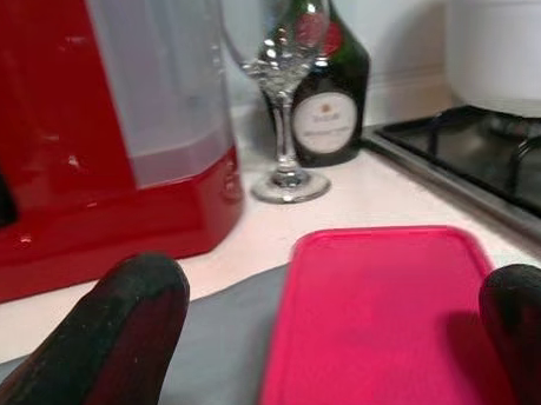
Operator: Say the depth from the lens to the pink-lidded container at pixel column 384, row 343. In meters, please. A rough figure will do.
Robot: 0.12m
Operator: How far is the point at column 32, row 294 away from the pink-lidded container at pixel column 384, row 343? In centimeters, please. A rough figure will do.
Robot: 24cm
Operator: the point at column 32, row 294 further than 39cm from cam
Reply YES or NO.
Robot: NO
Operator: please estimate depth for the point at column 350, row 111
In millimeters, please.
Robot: 422mm
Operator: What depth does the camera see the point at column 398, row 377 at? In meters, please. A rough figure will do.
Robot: 0.10m
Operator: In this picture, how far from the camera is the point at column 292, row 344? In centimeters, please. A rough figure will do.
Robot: 12cm
